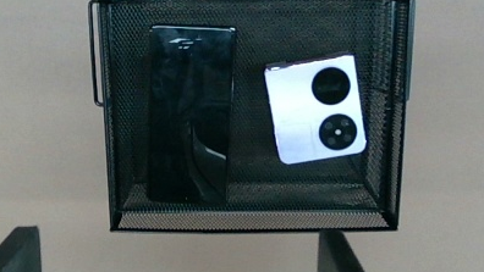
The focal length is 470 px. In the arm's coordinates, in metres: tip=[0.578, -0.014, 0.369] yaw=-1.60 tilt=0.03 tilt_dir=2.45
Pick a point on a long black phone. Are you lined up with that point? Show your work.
Long black phone: at (191, 77)
Going straight down, the gripper lands at: (204, 100)
Offset right in the picture ≈ -0.011 m
Offset up in the picture ≈ 0.020 m
Picture right, in the arm's axes = (cos(yaw), sin(yaw)) = (cos(-1.60), sin(-1.60)) = (-0.029, -1.000)
Picture up, in the arm's axes = (-sin(yaw), cos(yaw)) = (1.000, -0.029)
Move = offset right × picture right + offset up × picture up = -0.011 × (-0.029, -1.000) + 0.020 × (1.000, -0.029) = (0.020, 0.010) m
Goal = tip + move = (0.578, -0.014) + (0.020, 0.010) = (0.598, -0.004) m
Distance to move = √(0.020² + 0.010²) = 0.022 m
Lined up (within 0.02 m)? 0.022 ≥ 0.02, so no
